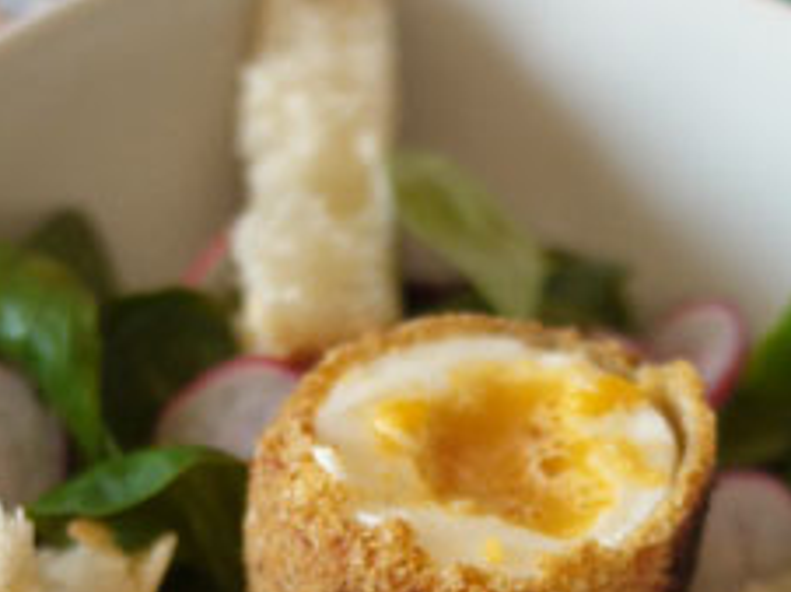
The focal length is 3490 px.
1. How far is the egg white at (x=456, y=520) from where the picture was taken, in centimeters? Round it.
37 centimeters.
